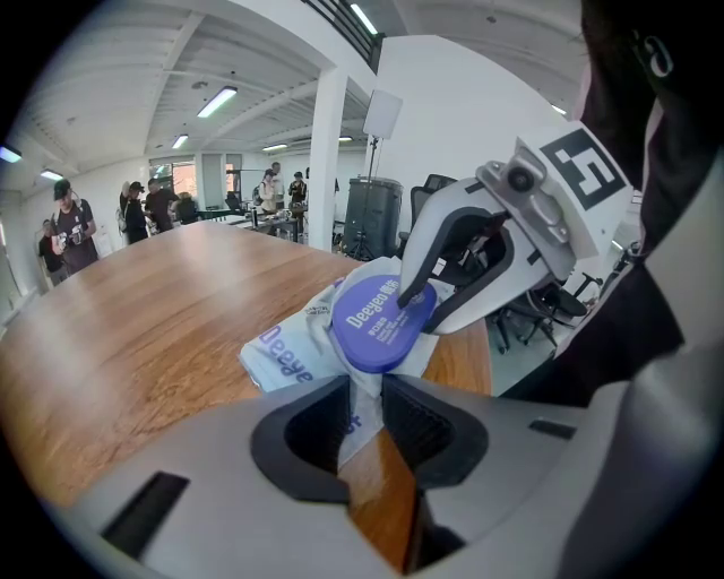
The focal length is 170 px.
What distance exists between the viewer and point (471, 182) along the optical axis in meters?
0.105

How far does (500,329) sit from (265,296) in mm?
1692

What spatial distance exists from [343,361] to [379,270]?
108 mm

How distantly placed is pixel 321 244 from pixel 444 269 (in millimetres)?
1501

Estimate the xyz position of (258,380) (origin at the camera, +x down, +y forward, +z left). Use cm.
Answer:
(5.9, 9.3, 6.8)

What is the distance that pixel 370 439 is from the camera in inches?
3.11

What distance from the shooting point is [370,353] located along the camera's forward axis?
0.115 m

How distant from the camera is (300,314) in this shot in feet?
0.419

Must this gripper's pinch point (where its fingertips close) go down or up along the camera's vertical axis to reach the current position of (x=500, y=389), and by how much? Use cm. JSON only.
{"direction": "down", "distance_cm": 62.9}

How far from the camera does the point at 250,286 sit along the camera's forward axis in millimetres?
197

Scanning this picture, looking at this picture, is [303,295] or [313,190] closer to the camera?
[303,295]

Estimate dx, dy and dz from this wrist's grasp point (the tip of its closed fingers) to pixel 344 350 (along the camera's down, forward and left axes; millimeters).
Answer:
(-11, 5, 22)

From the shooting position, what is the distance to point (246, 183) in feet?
11.993

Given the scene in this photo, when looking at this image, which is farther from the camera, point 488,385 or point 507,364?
point 507,364

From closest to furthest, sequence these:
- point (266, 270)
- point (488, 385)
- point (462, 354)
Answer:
point (488, 385) < point (462, 354) < point (266, 270)

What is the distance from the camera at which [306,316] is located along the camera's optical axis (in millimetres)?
126

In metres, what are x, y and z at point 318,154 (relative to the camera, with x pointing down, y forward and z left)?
(-1.521, 1.584, 0.511)

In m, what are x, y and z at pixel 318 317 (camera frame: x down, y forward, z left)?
(0.021, 0.127, 0.035)

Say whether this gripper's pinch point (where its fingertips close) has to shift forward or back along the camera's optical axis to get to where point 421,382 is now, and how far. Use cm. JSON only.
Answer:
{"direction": "back", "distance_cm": 2.0}

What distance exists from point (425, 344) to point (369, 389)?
0.057 meters

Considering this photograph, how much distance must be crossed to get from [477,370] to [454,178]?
8.263 feet

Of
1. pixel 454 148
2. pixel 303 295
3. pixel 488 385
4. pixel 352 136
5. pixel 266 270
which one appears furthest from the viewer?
pixel 352 136

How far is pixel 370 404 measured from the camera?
0.349ft

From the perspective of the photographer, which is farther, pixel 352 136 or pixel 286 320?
pixel 352 136

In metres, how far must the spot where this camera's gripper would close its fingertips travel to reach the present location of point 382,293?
0.063

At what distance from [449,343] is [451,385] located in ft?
0.158

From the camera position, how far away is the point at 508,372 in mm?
993
